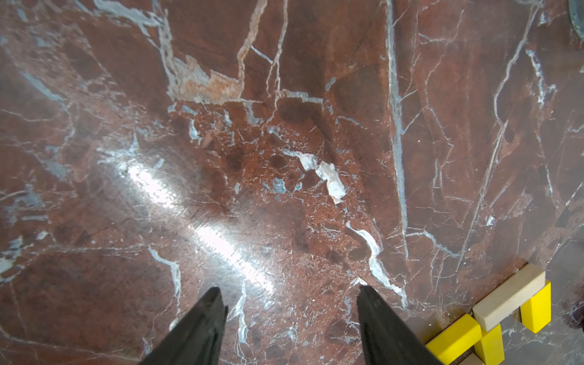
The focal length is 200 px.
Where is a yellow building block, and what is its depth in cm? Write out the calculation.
Location: (489, 351)
Endpoints: (474, 347), (502, 344)
Size in the image = √((502 − 474)² + (347 − 344)²) = 28 px
Physical size ≈ 3.6 cm
Depth = focal length × physical size ÷ size in the image = 200 × 3.6 ÷ 28 = 25.7 cm
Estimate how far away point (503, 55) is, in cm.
14.7
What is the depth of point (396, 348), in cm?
6.2
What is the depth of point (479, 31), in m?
0.137
